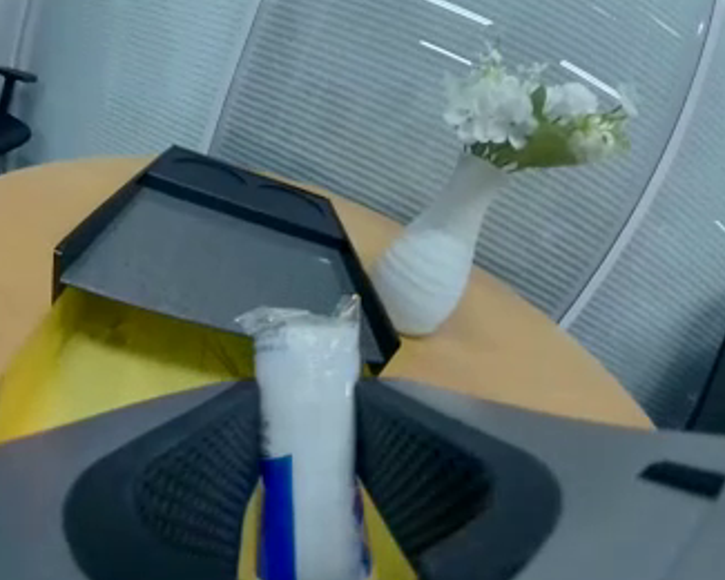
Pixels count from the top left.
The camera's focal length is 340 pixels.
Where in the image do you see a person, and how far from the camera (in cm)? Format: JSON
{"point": null, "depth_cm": null}
